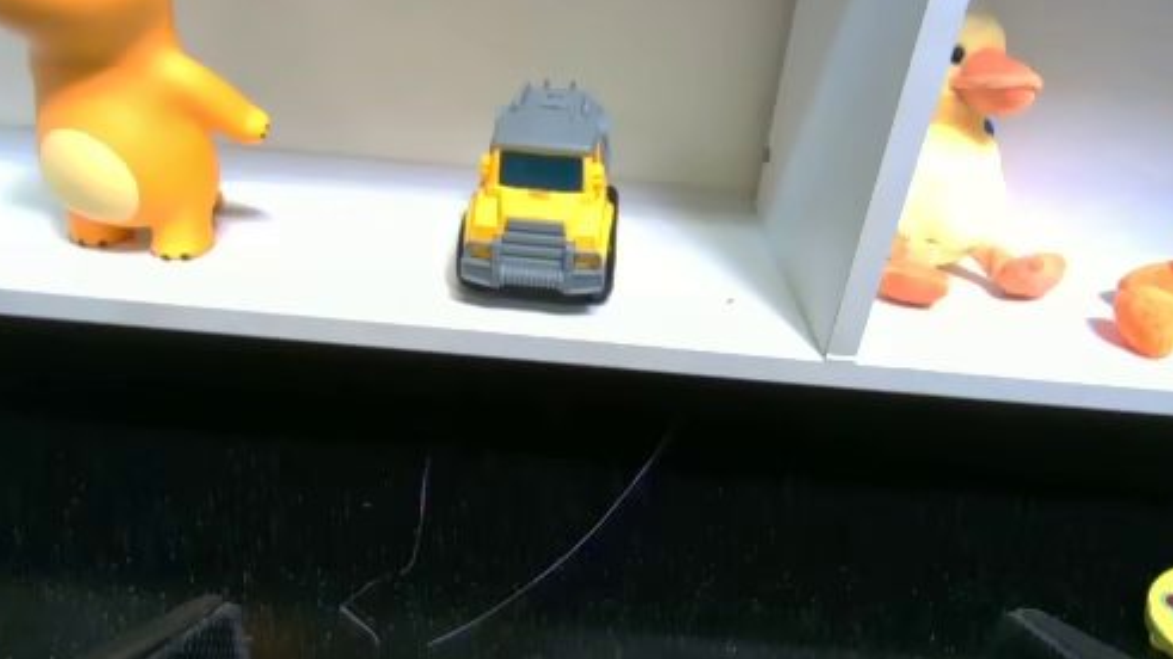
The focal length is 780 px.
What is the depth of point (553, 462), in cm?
38.4
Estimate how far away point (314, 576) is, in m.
0.311
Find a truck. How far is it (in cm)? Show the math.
Pixel: (541, 218)
Opposite edges: (481, 183), (617, 198)
Span in pixels = sqrt((617 - 481)^2 + (198 - 183)^2) = 137 px
Real span: about 5.3 cm
Depth = focal length * real span / span in pixels = 780 * 5.3 / 137 = 30.2 cm
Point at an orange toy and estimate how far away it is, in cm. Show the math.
Pixel: (137, 106)
Opposite edges: (38, 142), (204, 68)
Span in pixels = sqrt((204 - 38)^2 + (142 - 68)^2) = 182 px
Real span: about 6.8 cm
Depth = focal length * real span / span in pixels = 780 * 6.8 / 182 = 29.1 cm
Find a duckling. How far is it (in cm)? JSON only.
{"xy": [954, 216], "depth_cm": 33.9}
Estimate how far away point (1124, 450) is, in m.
0.429
